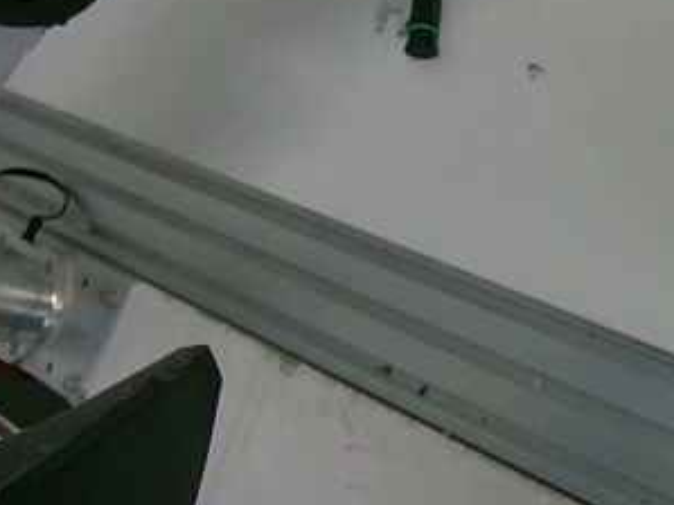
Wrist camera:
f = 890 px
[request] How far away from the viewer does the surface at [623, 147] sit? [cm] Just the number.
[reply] 43
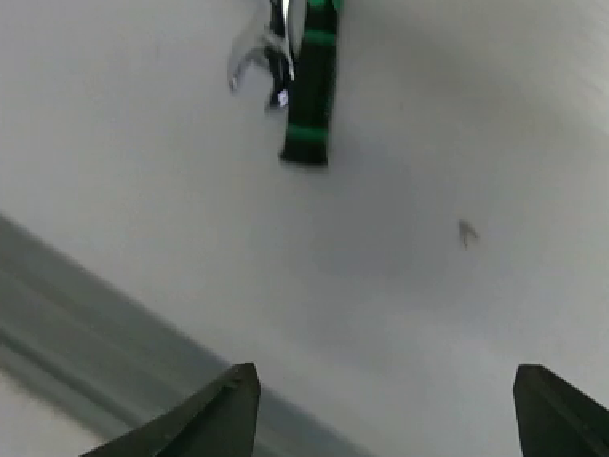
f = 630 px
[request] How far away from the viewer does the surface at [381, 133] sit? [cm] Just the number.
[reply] 25
